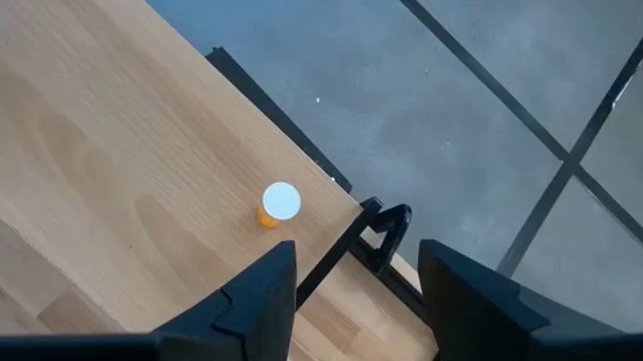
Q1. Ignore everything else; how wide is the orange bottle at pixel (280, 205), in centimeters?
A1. About 2.8 cm across.

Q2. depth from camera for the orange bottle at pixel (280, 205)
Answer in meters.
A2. Close to 0.258 m.

